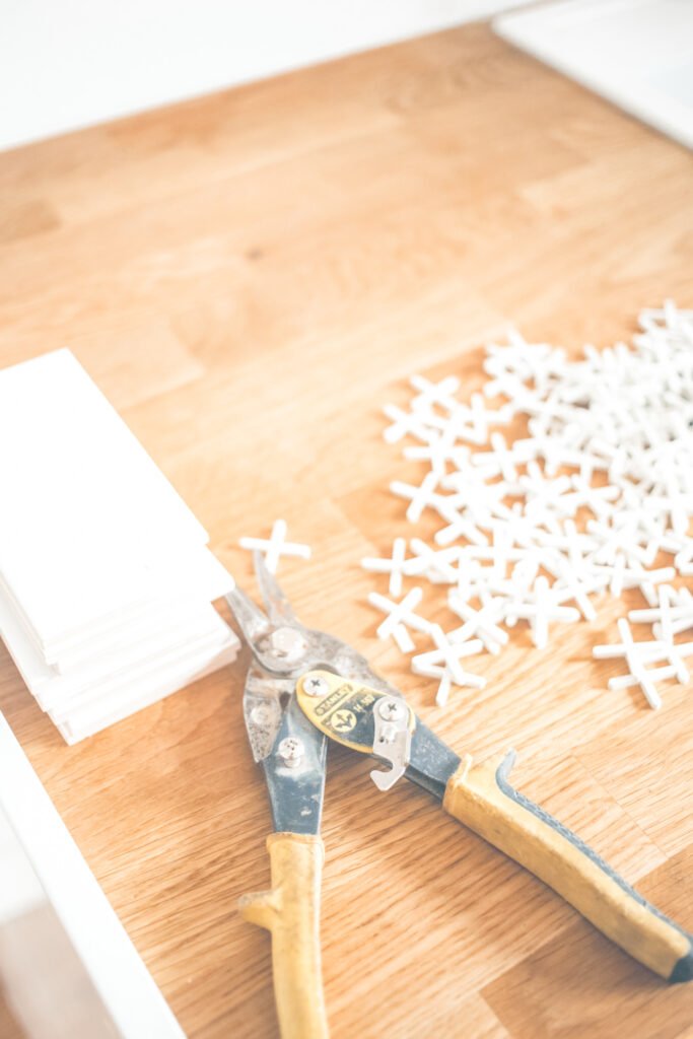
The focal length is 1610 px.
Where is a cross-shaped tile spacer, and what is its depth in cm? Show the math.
Pixel: (275, 547)
Endpoints: (238, 543), (309, 550)
Size in pixels = √((309 − 238)² + (550 − 543)²) = 71 px
Real size ≈ 2.8 cm
Depth = focal length × real size ÷ size in pixels = 1610 × 2.8 ÷ 71 = 63.5 cm
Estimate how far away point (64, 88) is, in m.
0.819
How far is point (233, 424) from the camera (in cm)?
68.1
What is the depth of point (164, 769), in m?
0.564
